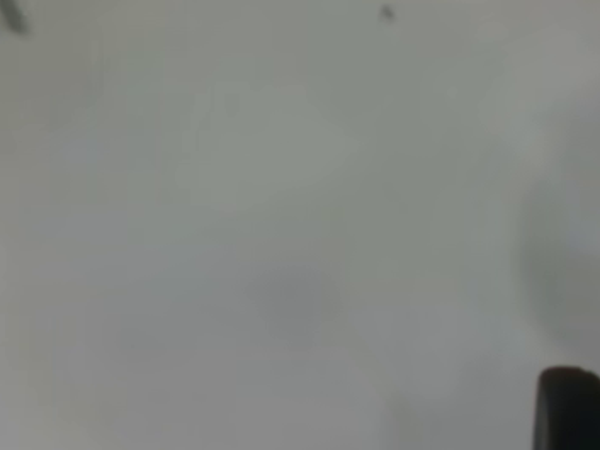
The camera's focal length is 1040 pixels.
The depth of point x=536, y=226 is 13.9in.
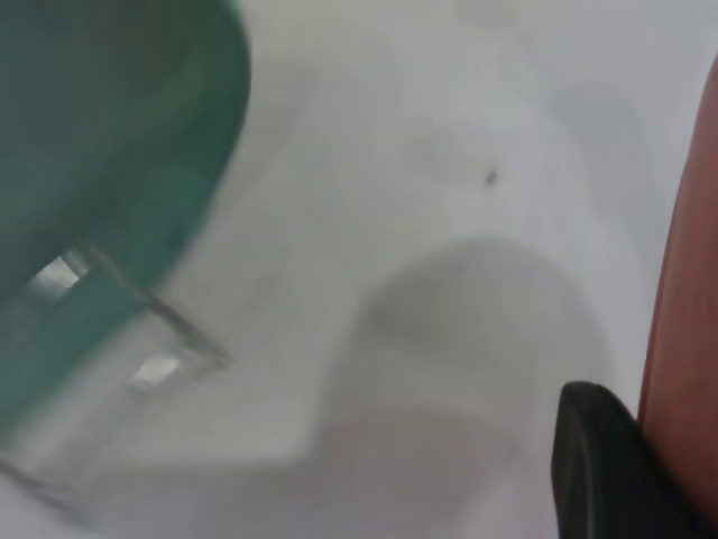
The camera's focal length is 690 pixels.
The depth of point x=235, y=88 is 8.3in.
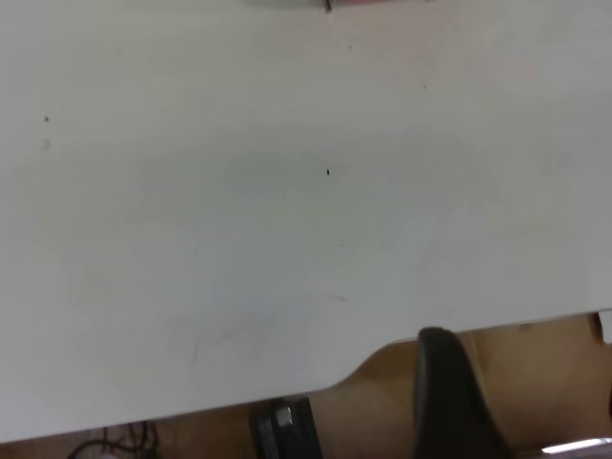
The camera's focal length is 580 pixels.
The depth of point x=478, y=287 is 13.8in.
